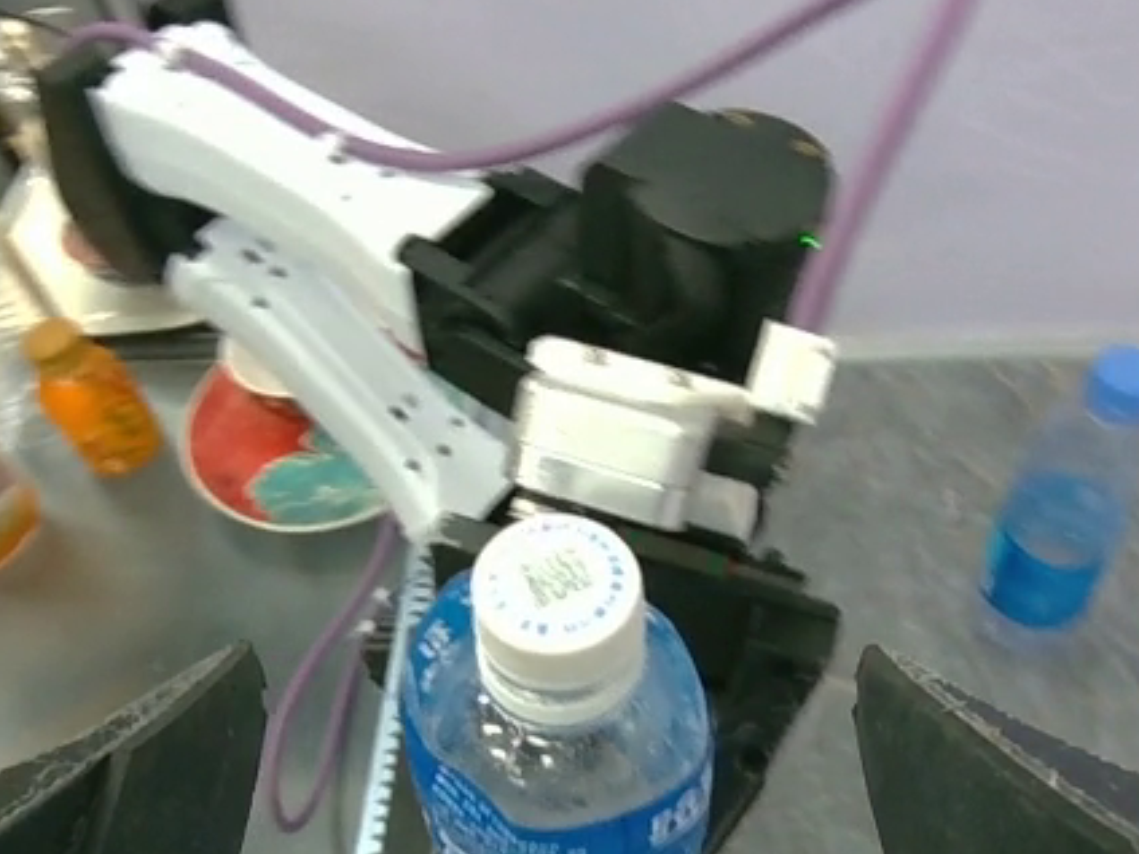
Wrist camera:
A tight bounding box around the white cap located at <557, 584> must grow to also include the blue cap located at <1129, 377>. Which side edge has to be pushed outward, the left or right one?
right
If a cover slid in from the right edge of the image, would the white cap located at <557, 584> be hidden before or after the blue cap located at <1129, 377>?
after
In 'the white cap located at <557, 584> is ___ the camera than the blue cap located at <1129, 377>', which phrase, farther from or closer to, would make the sentence right?
closer to
